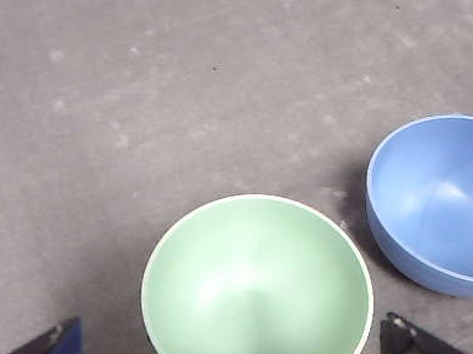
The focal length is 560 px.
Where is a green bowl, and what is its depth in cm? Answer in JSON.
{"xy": [256, 290], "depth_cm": 43.4}
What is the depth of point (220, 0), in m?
0.648
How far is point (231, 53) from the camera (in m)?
0.598
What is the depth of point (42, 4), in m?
0.647
